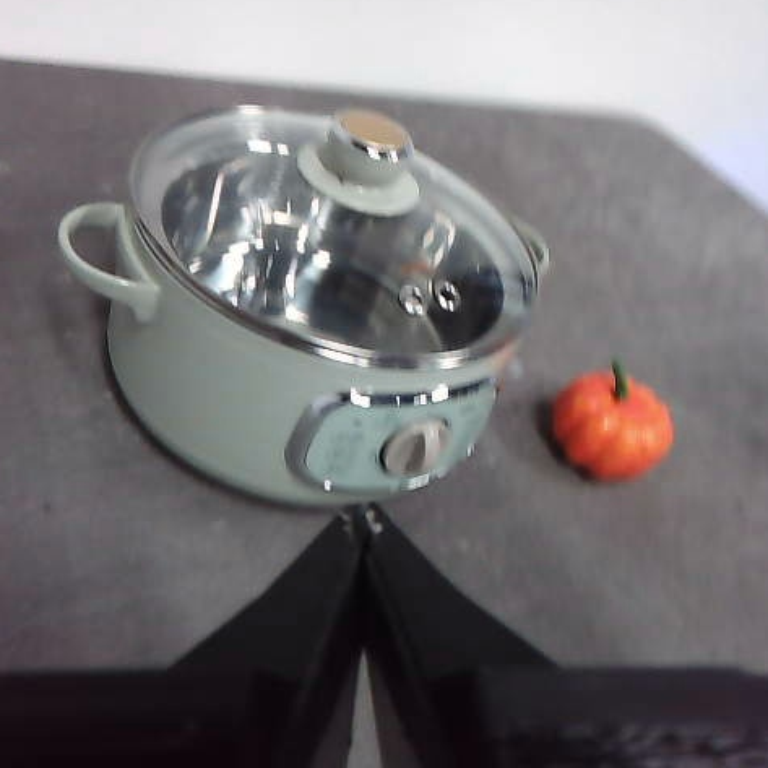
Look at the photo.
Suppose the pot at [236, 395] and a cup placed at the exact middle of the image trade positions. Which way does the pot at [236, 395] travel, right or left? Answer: right
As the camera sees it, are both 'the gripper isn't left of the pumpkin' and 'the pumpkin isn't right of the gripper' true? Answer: no
